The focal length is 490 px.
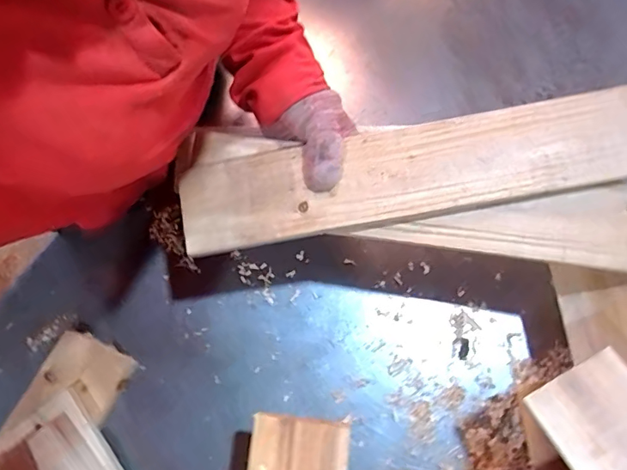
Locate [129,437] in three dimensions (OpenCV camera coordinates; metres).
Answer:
(-0.180, 0.199, 0.480)

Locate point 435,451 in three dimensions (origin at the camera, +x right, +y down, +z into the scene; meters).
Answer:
(0.118, 0.211, 0.468)

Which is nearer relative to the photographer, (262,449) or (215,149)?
(262,449)

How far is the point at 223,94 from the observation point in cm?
59.6

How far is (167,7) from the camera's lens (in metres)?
0.266

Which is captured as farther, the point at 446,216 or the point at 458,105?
the point at 458,105

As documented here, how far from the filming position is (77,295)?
0.533 meters

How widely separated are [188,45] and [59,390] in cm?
35.9

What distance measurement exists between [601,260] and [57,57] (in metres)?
0.414

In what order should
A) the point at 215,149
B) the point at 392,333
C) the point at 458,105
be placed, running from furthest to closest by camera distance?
the point at 458,105 > the point at 392,333 > the point at 215,149

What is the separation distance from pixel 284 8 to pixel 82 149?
249 millimetres

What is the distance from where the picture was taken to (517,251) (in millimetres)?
415

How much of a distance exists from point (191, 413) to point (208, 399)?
0.070ft

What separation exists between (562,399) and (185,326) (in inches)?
14.10

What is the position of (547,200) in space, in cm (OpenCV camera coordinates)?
(20.5, -3.0, 42.1)

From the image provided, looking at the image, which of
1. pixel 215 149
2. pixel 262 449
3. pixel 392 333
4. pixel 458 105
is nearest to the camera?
pixel 262 449

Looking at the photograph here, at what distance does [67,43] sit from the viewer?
0.752 ft

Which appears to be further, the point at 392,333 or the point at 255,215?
the point at 392,333

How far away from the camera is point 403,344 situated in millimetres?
506

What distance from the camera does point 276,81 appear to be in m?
0.423

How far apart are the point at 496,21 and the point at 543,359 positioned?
1.467ft

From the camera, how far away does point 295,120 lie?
0.431 metres

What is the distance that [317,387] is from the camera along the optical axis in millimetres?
495
